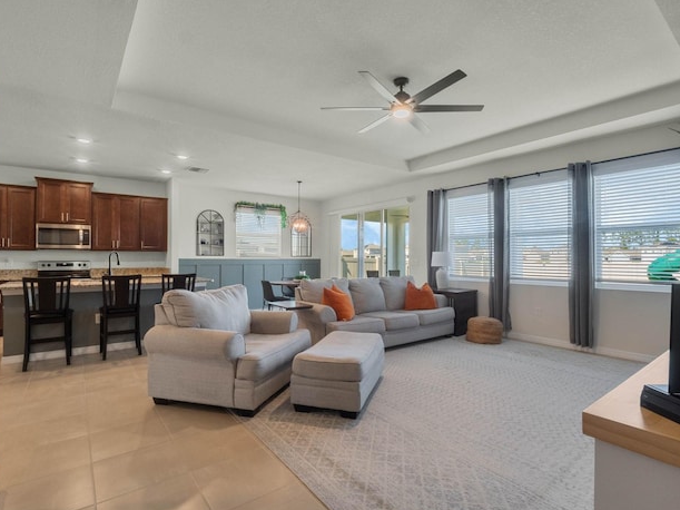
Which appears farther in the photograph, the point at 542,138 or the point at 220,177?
the point at 220,177

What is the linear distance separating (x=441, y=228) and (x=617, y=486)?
5.64 meters

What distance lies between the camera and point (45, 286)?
3.85 meters

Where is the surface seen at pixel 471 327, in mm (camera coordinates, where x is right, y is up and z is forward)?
(1841, -1020, 5129)

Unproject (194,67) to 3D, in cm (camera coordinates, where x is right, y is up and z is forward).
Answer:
(-129, 166, 325)

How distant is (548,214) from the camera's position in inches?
198

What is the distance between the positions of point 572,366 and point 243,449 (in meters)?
3.54

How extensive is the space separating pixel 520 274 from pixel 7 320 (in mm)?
6409

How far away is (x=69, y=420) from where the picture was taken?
269cm

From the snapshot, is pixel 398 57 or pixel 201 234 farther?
pixel 201 234

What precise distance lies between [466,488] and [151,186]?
7212mm

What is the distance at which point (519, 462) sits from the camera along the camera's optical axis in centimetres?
210

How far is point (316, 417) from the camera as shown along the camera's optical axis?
2718 mm

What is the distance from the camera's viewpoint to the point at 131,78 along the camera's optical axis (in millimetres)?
3462

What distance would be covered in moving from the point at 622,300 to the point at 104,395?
555cm

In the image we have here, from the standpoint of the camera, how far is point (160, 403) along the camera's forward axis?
2.96 m

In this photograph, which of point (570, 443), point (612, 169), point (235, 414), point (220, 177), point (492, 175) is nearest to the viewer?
point (570, 443)

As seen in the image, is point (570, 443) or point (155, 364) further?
point (155, 364)

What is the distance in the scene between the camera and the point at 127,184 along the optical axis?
22.5 feet

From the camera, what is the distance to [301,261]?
9.06 meters

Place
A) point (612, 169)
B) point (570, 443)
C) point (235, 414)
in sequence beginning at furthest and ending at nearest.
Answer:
point (612, 169) > point (235, 414) > point (570, 443)

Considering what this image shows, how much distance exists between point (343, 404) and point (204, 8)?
2.93m

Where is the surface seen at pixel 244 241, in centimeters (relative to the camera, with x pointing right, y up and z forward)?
(-212, 31, 817)
